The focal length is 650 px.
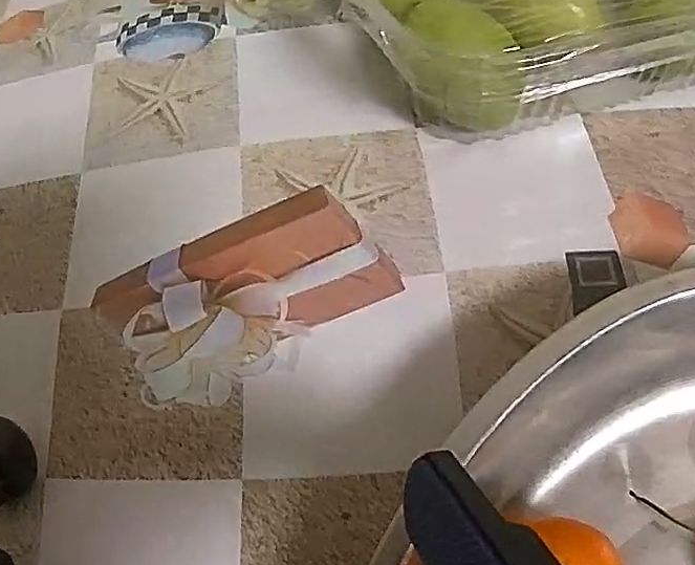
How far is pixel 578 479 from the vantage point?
0.578 ft

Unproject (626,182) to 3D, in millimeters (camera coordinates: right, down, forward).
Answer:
(105, -35, 221)

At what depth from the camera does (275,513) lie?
181 millimetres

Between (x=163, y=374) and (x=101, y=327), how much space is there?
3.0cm

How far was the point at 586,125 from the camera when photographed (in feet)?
0.765

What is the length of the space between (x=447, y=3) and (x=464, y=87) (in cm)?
3.6

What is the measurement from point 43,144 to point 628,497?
0.858ft

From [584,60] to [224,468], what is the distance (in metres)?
0.183

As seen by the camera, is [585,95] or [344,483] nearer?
[344,483]

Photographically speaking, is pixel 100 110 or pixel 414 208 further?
pixel 100 110

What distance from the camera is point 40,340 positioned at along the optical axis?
21.0 cm

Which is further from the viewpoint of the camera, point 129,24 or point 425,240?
point 129,24

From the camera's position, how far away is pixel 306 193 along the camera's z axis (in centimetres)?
22.9

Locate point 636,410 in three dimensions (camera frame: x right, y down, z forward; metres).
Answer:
(0.090, 0.037, 0.180)

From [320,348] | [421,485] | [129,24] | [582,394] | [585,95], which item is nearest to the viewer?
[421,485]

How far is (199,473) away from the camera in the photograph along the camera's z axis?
188 mm

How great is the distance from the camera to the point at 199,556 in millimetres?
176

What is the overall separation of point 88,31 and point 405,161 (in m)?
0.171

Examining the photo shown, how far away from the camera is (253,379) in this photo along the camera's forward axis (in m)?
0.200

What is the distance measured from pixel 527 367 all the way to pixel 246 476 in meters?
0.088

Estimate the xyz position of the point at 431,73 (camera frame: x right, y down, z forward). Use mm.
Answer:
(31, -68, 208)

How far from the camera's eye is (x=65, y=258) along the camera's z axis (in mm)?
225

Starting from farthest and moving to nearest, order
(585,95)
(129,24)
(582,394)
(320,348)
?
(129,24) → (585,95) → (320,348) → (582,394)
